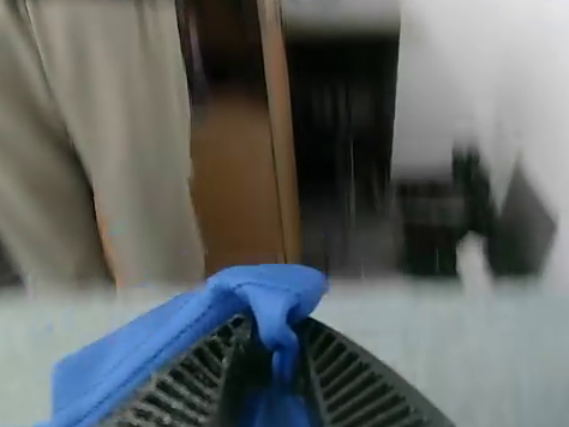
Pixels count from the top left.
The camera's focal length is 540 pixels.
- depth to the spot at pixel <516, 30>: 108.6 centimetres
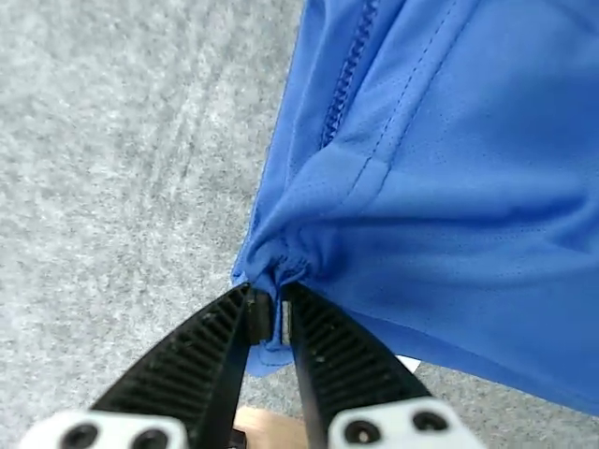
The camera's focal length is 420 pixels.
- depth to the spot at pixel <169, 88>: 13.8 centimetres
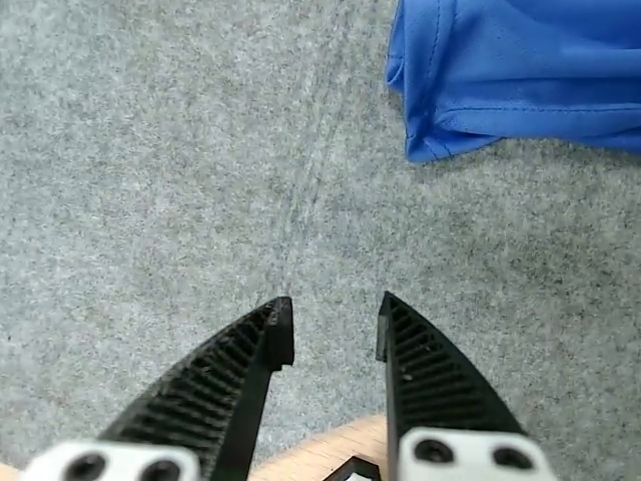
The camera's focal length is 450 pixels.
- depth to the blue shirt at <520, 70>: 18.1 centimetres
